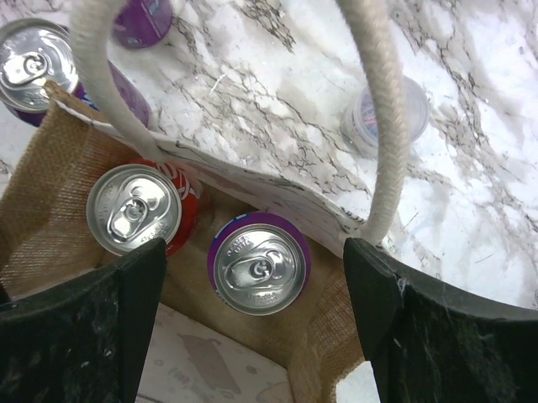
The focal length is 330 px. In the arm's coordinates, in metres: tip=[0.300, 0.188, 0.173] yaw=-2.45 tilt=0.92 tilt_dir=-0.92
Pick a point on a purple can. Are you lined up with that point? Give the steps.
Purple can: pixel (259, 264)
Spot straight below the gripper: (253, 237)
Offset right in the image ~ 0.003 m
Offset up in the image ~ -0.017 m
Image right, in the arm's axes = (cos(yaw), sin(yaw)) = (cos(-2.45), sin(-2.45)) = (-0.770, -0.638)
Image up, in the arm's axes = (-sin(yaw), cos(yaw)) = (0.638, -0.770)
Move = offset right * image right + offset up * image up = 0.003 * (-0.770, -0.638) + (-0.017) * (0.638, -0.770) = (-0.013, 0.011) m
New position = tip + move = (0.300, 0.188) + (-0.013, 0.011) = (0.287, 0.199) m
Length of the move = sqrt((-0.013)**2 + 0.011**2) = 0.017 m
Lined up (within 0.02 m)? 0.017 < 0.02, so yes
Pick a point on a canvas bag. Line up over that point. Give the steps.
Canvas bag: pixel (50, 193)
Spot straight below the gripper: (253, 237)
Offset right in the image ~ -0.102 m
Offset up in the image ~ 0.024 m
Image right, in the arm's axes = (cos(yaw), sin(yaw)) = (cos(-2.45), sin(-2.45)) = (-0.770, -0.638)
Image up, in the arm's axes = (-sin(yaw), cos(yaw)) = (0.638, -0.770)
Move = offset right * image right + offset up * image up = -0.102 * (-0.770, -0.638) + 0.024 * (0.638, -0.770) = (0.094, 0.047) m
New position = tip + move = (0.300, 0.188) + (0.094, 0.047) = (0.394, 0.235) m
Length of the move = sqrt(0.094**2 + 0.047**2) = 0.105 m
Lined up already (within 0.02 m)? 0.105 >= 0.02, so no
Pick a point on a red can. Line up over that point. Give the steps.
Red can: pixel (135, 209)
Spot straight below the gripper: (253, 237)
Offset right in the image ~ -0.067 m
Offset up in the image ~ 0.016 m
Image right, in the arm's axes = (cos(yaw), sin(yaw)) = (cos(-2.45), sin(-2.45)) = (-0.770, -0.638)
Image up, in the arm's axes = (-sin(yaw), cos(yaw)) = (0.638, -0.770)
Move = offset right * image right + offset up * image up = -0.067 * (-0.770, -0.638) + 0.016 * (0.638, -0.770) = (0.062, 0.030) m
New position = tip + move = (0.300, 0.188) + (0.062, 0.030) = (0.362, 0.218) m
Length of the move = sqrt(0.062**2 + 0.030**2) = 0.069 m
Lined up already (within 0.02 m)? 0.069 >= 0.02, so no
